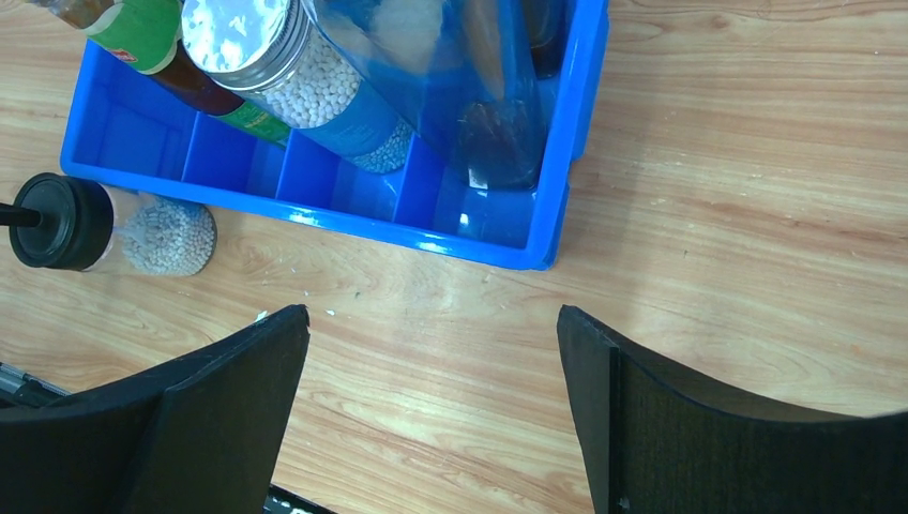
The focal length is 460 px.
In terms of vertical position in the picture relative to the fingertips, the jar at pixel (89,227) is further up.
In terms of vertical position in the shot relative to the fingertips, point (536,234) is further up.
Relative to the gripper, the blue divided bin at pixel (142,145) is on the left.
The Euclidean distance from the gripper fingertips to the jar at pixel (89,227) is 26.0 centimetres.
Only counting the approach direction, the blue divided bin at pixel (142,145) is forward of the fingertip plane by 21.6 centimetres.
